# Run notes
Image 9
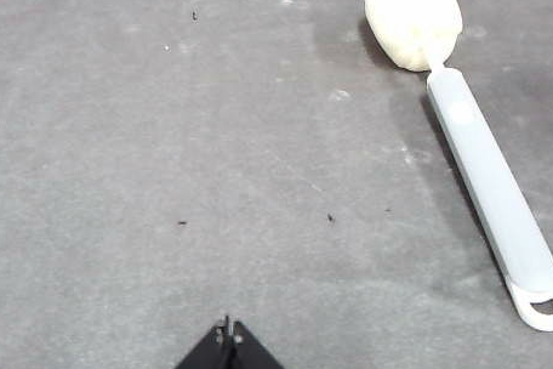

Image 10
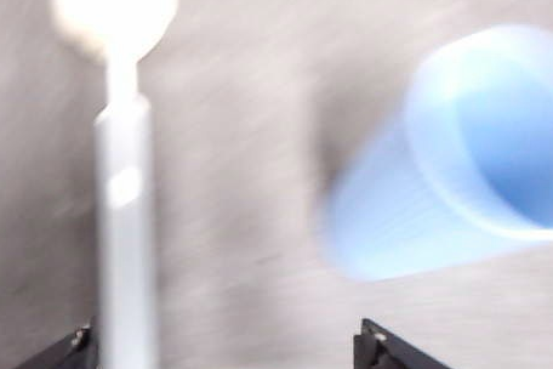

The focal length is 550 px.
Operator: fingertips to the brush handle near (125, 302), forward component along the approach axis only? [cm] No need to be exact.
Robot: About 9cm, forward only.
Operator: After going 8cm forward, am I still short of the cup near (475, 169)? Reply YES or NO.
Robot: YES
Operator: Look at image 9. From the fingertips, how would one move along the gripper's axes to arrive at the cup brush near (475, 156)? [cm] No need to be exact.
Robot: I'd say 12cm right, 1cm up and 14cm forward.
